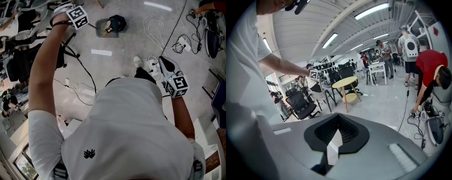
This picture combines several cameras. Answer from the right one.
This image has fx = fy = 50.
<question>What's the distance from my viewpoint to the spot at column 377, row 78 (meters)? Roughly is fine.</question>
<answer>2.34 meters</answer>
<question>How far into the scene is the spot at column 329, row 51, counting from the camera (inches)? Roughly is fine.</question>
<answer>157 inches</answer>
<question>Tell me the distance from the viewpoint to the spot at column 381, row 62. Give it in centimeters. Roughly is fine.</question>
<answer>157 centimeters</answer>
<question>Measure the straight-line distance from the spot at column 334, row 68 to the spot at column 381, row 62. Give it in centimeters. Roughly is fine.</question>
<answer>318 centimeters</answer>
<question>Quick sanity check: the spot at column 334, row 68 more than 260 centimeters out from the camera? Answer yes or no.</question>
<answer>yes</answer>
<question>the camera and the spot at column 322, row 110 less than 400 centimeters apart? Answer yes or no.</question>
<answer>yes</answer>
